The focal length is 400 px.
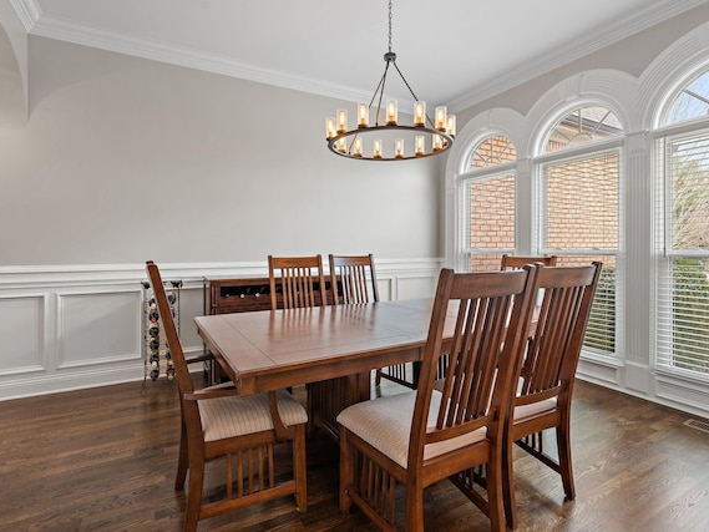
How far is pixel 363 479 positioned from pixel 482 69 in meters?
3.78

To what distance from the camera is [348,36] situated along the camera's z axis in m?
3.21

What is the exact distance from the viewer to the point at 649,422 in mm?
2551

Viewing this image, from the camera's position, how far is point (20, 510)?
167 cm

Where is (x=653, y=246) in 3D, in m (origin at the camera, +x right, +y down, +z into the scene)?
(2.20, -0.15, 2.93)

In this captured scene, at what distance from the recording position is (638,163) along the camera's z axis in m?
2.99

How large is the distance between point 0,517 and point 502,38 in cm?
432

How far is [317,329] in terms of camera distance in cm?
188

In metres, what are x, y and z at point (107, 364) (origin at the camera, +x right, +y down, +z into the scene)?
(-2.04, 0.81, 3.24)

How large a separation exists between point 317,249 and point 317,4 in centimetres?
216

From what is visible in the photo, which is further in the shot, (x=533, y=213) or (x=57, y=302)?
(x=533, y=213)

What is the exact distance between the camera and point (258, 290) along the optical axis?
341 cm

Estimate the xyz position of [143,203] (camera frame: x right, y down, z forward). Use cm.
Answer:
(-180, -53, 336)

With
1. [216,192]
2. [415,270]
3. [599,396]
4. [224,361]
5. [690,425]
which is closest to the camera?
[224,361]

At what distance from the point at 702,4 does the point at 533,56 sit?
118cm

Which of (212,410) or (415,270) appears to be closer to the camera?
(212,410)

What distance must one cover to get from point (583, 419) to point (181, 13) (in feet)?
13.1

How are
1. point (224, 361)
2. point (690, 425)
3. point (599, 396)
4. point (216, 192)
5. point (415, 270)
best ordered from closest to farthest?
point (224, 361) < point (690, 425) < point (599, 396) < point (216, 192) < point (415, 270)

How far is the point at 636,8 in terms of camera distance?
2.89 metres

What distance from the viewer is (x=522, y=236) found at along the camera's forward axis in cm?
394

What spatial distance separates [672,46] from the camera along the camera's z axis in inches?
110

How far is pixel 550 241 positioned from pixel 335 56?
8.55ft

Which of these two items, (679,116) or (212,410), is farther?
(679,116)
